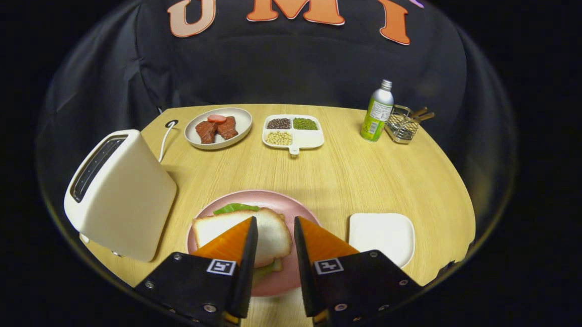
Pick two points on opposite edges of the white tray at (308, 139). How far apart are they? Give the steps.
True size ≈ 16.3 cm
Edges: (262, 134), (323, 134)
Size in the image = 323 − 262 = 61 px
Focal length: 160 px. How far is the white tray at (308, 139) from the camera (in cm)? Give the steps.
Depth = focal length × true size / size in the image = 160 × 16.3 / 61 = 42.8 cm
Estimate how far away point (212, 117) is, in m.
0.456
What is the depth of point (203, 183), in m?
0.308
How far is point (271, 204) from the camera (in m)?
0.260
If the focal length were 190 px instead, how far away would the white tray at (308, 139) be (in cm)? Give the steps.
Depth = focal length × true size / size in the image = 190 × 16.3 / 61 = 50.8 cm
